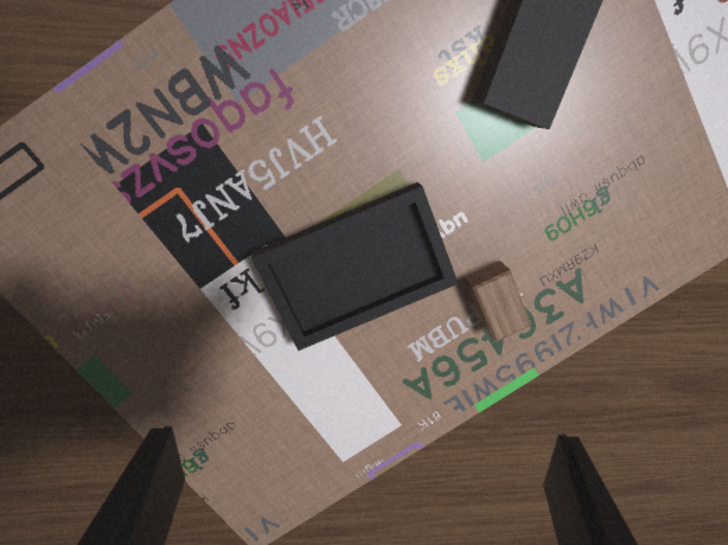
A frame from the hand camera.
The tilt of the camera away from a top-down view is 17°.
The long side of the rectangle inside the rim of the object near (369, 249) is 7.3cm.
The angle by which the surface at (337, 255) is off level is 0°.
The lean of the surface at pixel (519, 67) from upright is 90°.
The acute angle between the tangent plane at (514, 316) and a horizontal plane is 0°.
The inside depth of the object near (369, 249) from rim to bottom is 0.8cm.
